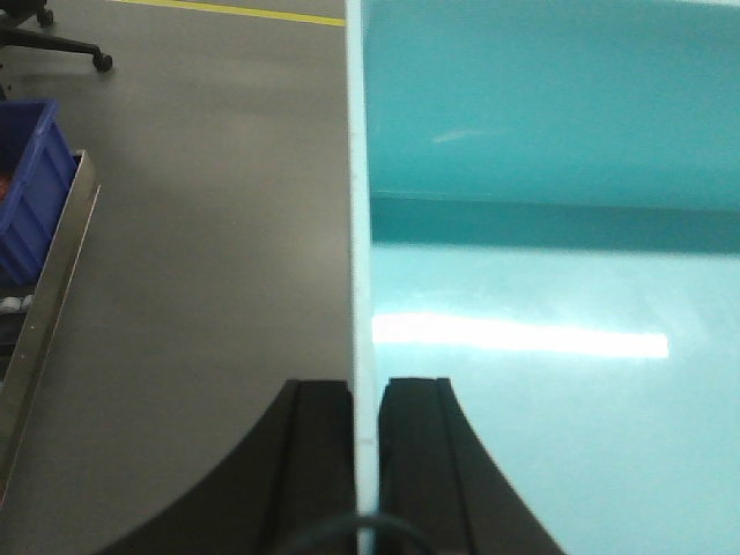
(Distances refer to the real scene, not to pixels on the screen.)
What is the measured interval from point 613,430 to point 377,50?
0.172 m

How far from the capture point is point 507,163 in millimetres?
257

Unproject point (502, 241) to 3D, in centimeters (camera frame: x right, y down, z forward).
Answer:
(6.2, -0.5, 24.5)

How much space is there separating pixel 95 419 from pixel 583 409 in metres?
1.125

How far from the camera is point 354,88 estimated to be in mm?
158

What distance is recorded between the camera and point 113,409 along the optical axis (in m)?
1.146

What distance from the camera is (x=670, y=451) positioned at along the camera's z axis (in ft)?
0.709

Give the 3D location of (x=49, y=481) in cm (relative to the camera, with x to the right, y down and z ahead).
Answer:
(-57.7, 42.8, 107.1)

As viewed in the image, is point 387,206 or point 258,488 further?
point 387,206

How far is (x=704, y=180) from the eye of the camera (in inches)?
10.38

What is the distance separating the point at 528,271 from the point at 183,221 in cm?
134.1

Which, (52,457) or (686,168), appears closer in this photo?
(686,168)

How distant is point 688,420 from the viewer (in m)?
0.222

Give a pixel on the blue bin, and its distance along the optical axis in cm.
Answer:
[555,172], 25.7 cm

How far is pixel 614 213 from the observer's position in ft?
0.853

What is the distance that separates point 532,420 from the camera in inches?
8.57

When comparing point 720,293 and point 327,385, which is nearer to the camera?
point 327,385
